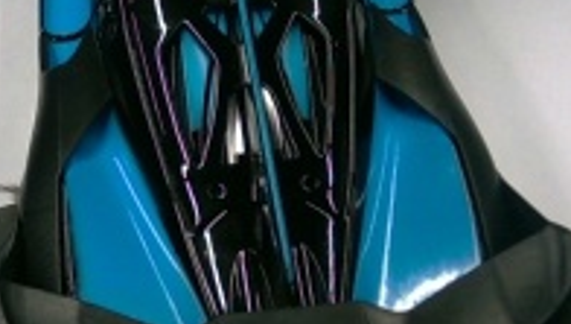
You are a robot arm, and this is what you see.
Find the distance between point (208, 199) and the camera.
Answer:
The depth is 75mm.
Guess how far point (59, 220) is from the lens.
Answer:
73mm from the camera.
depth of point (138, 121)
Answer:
Somewhere near 80mm.
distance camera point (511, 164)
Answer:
I'd estimate 125mm.
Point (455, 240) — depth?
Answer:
It's about 78mm away.
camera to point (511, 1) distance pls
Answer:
Depth: 147mm.
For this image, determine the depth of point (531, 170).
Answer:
I'd estimate 125mm.
